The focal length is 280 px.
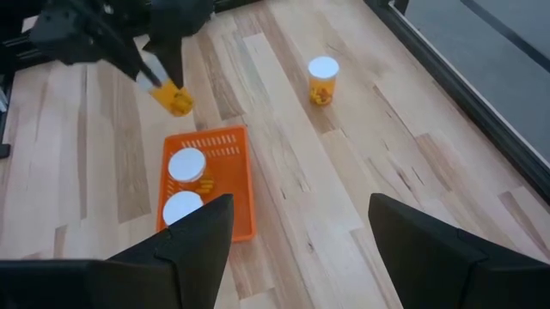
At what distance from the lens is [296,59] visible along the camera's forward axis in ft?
1.68

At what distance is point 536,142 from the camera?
135.3 cm

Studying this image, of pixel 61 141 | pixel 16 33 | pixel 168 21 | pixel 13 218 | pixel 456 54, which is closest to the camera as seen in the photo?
pixel 168 21

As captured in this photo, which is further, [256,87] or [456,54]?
[456,54]

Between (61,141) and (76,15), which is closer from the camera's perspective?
(76,15)

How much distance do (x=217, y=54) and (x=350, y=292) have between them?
45.9cm

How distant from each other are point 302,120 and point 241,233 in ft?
0.65

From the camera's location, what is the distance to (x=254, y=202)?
0.38m

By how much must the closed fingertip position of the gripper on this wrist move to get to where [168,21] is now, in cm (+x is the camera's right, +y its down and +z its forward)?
(-10.8, -14.2, 14.2)

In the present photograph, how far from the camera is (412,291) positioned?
3.06 inches

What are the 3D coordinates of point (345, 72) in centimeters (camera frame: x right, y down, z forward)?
(12.2, -14.6, 48.7)

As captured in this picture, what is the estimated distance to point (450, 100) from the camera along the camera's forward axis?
44.0 cm

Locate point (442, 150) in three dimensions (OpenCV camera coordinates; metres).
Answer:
(0.239, -0.008, 0.398)

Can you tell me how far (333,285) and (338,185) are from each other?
5.00 inches

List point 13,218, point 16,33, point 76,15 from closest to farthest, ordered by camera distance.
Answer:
1. point 76,15
2. point 13,218
3. point 16,33

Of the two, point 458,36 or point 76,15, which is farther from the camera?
point 458,36

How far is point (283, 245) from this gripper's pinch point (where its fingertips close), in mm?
259

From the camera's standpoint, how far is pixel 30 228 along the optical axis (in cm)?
38.7

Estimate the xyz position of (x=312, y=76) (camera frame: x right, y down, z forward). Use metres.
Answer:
(0.053, -0.115, 0.403)

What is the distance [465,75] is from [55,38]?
1905 millimetres

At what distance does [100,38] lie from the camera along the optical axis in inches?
9.30

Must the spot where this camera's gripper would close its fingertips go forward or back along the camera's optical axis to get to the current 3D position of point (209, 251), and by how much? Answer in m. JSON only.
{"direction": "back", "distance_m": 0.031}

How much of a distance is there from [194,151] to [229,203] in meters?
0.27

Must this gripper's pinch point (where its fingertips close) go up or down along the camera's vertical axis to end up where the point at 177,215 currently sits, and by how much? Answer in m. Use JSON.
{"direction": "down", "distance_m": 0.047}

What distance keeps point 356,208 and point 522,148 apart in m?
0.24

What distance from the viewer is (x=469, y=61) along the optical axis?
164.3 cm

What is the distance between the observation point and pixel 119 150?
1.450ft
